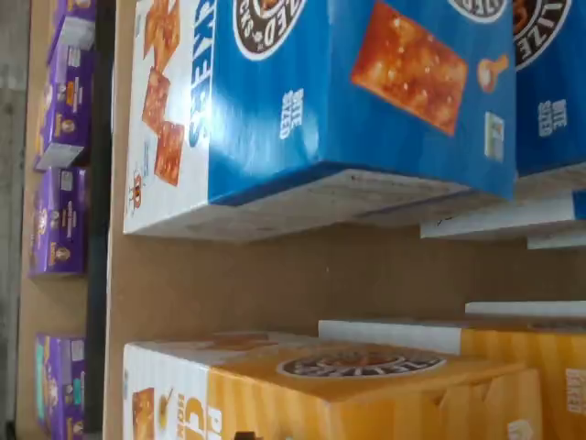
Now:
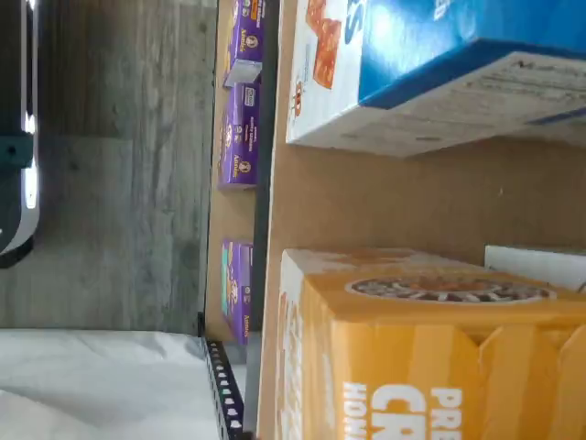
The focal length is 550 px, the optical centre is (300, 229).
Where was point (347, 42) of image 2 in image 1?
[192, 146]
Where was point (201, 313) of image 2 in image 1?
[11, 421]
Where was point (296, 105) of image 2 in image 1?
[135, 197]
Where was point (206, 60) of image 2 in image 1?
[13, 141]
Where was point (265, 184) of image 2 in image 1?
[100, 276]
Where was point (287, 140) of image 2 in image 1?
[125, 231]
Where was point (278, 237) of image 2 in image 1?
[118, 333]
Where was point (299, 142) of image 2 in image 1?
[139, 233]
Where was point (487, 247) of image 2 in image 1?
[320, 322]
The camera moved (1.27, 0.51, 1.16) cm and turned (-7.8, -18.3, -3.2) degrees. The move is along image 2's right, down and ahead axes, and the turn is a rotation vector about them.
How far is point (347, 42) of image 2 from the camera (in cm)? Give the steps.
In image 1: (192, 146)
Lens distortion: small
Corrected for the turn = (192, 146) rotated by (7.8, 18.3, 3.2) degrees = (376, 67)
Shift in x = 376 − 347 = 29 px
Pixels from centre = 376 − 300 = 76 px
Depth = (focal length × move right − pixels from centre × move ahead) ÷ shift = (550 × 1.27 − 76 × 1.16) ÷ 29 = (698.5 − 88.16) ÷ 29 = 610.34 ÷ 29 = 21.0 cm
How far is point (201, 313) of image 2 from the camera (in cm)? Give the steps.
In image 1: (11, 421)
Lens distortion: small
Corrected for the turn = (11, 421) rotated by (7.8, 18.3, 3.2) degrees = (208, 315)
Shift in x = 208 − 201 = 7 px, too small to triangulate
Depth by eye ≈ 104.5 cm
